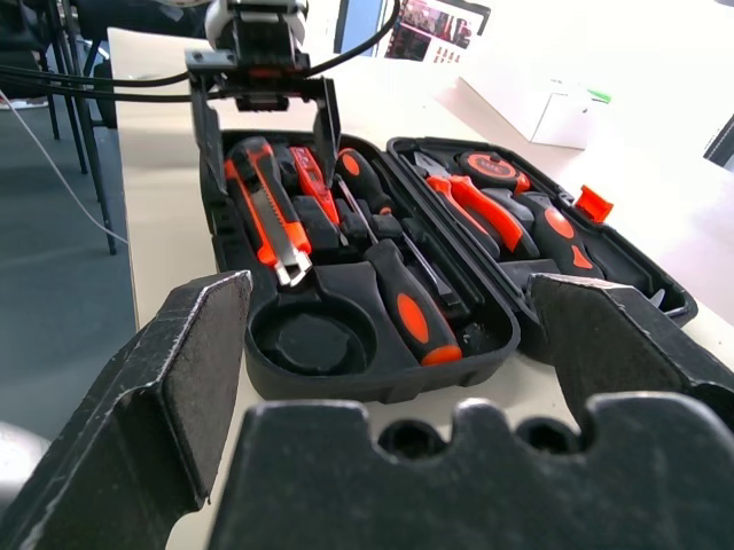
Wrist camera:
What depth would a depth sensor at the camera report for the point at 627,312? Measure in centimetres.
6.9
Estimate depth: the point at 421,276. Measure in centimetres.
26.7
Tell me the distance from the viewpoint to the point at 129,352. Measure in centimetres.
6.1
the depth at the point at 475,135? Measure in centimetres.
54.2
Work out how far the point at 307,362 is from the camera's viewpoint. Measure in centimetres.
20.4
